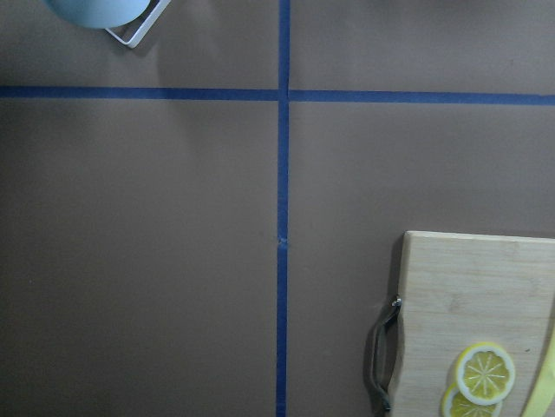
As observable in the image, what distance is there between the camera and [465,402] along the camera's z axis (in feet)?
1.26

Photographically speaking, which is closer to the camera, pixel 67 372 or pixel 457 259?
pixel 457 259

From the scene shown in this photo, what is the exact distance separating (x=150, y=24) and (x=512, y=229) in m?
0.38

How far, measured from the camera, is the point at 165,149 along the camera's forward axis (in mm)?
372

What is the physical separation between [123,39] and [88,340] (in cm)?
28.5

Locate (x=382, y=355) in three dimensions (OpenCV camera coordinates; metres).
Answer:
(0.104, 0.143, 0.399)

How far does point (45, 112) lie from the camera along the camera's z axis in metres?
0.37

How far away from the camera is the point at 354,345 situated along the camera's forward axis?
0.40 meters

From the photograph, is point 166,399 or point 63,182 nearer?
point 63,182

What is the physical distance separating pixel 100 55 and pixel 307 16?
7.41 inches

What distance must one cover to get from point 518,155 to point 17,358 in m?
0.52

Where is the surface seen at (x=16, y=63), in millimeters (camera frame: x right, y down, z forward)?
(-235, -132, 360)

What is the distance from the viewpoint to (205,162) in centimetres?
37.4

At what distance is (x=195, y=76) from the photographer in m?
0.36

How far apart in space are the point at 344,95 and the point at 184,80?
14.6 cm

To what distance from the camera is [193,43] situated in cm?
36.0

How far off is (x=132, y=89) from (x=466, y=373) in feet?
1.33

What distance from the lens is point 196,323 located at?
394 mm

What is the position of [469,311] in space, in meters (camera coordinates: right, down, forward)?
(0.180, 0.094, 0.379)

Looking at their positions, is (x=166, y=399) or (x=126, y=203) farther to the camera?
(x=166, y=399)

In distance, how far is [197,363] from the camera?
39.9cm
